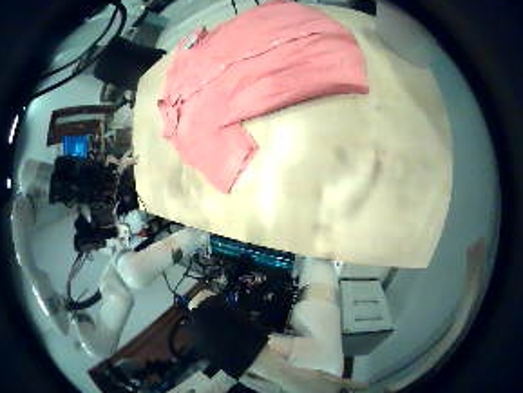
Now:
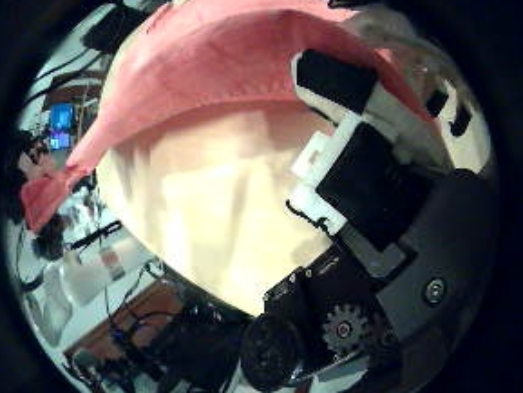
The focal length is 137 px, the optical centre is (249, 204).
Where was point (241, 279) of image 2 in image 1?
[283, 217]
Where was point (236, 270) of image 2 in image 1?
[279, 212]
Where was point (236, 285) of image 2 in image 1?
[280, 224]
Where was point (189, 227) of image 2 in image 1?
[247, 193]
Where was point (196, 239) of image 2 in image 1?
[252, 200]
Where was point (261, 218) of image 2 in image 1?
[288, 174]
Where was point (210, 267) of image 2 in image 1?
[262, 217]
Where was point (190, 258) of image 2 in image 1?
[247, 217]
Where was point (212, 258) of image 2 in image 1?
[263, 209]
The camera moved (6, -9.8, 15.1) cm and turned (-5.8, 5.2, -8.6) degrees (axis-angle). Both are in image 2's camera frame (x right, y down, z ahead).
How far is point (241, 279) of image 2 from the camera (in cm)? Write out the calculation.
In image 1: (283, 217)
Lens distortion: too large to triangulate
Depth by eye ≈ 18.0 cm
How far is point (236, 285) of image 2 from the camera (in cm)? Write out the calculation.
In image 1: (280, 224)
Lens distortion: too large to triangulate
Depth by eye ≈ 18.8 cm
